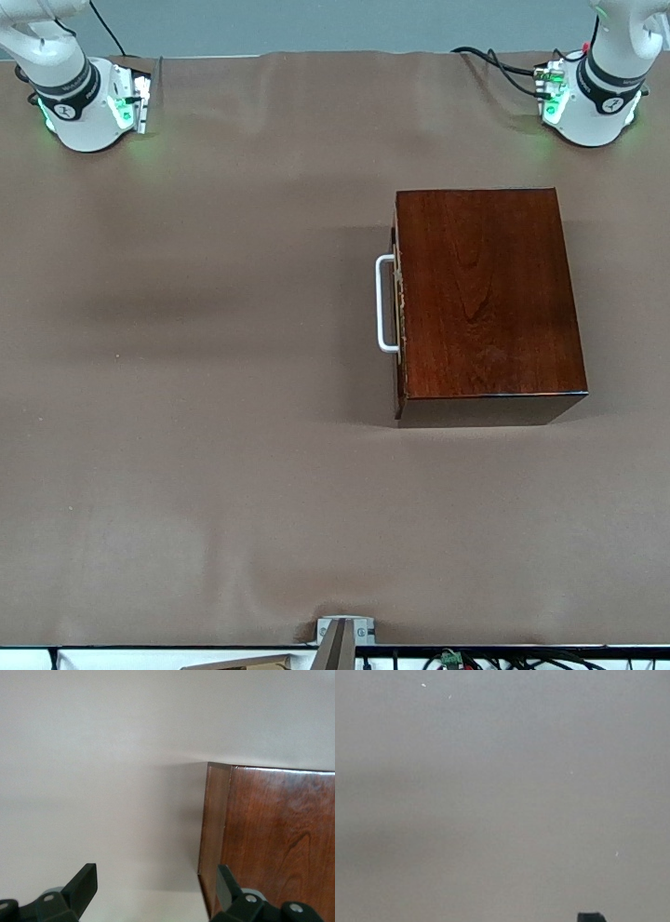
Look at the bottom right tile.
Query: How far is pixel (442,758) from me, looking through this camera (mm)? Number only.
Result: 634
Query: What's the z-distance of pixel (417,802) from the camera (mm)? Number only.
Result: 642
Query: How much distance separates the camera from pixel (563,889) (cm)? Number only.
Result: 69.1
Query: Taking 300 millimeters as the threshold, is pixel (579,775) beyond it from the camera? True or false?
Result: True.
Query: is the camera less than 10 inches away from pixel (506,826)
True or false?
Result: False.
